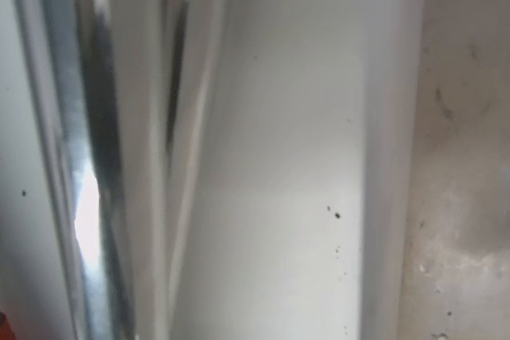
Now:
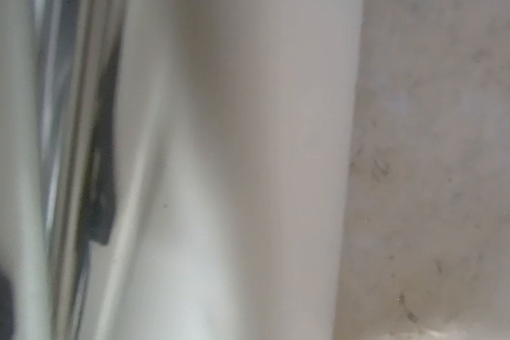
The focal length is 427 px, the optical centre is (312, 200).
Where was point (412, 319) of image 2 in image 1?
[449, 116]
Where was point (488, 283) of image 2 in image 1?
out of view
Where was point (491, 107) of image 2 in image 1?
out of view
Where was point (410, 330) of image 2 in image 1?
[448, 129]
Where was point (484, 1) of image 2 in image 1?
out of view
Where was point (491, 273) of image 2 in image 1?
out of view
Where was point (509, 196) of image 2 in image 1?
out of view
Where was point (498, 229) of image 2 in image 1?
out of view
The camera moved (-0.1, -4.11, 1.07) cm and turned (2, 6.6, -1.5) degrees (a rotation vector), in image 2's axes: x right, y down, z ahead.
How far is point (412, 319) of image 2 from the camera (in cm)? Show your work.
In image 1: (449, 116)
Lens distortion: small, but non-square pixels can throw off triangulation
Estimated depth ≈ 10.0 cm
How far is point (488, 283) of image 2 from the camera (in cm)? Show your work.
In image 1: out of view, so can't triangulate
Estimated depth ≈ 9.1 cm
